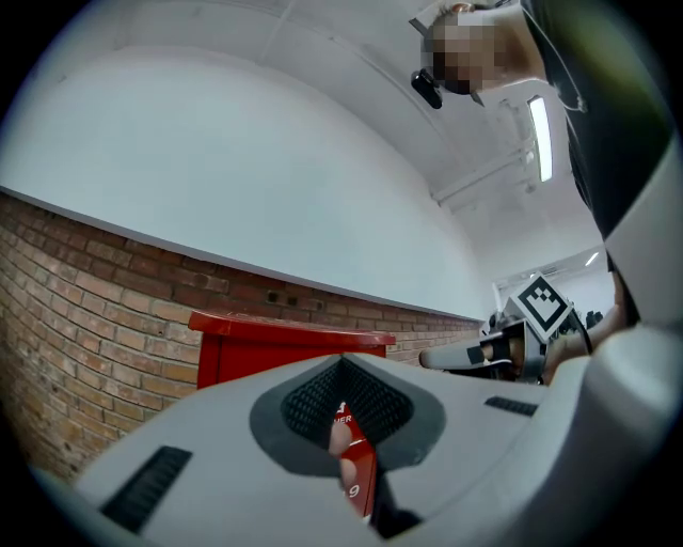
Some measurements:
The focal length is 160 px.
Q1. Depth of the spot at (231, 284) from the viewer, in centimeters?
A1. Close to 47.7cm.

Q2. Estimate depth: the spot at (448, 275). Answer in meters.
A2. Roughly 1.340m.

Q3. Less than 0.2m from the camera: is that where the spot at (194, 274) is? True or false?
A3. False.

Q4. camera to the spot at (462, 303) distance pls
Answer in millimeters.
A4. 1437mm.

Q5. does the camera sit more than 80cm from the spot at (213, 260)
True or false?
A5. False.

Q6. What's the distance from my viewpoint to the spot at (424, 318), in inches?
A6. Looks like 44.1in.

